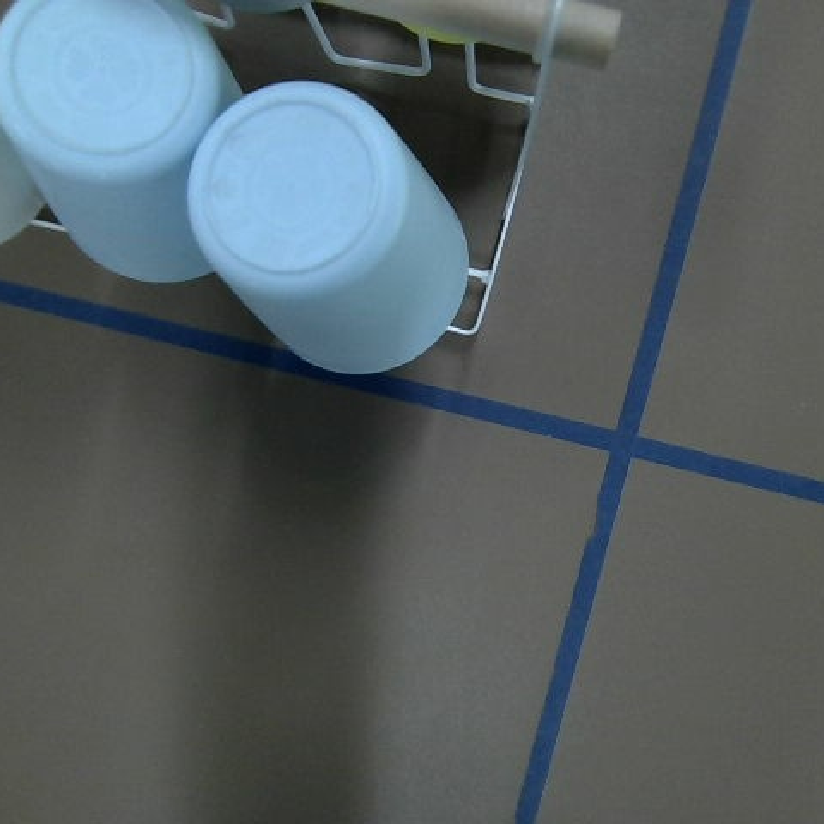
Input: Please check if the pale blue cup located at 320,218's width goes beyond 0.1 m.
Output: no
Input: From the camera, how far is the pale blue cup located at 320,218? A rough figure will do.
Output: Estimated at 8 in.
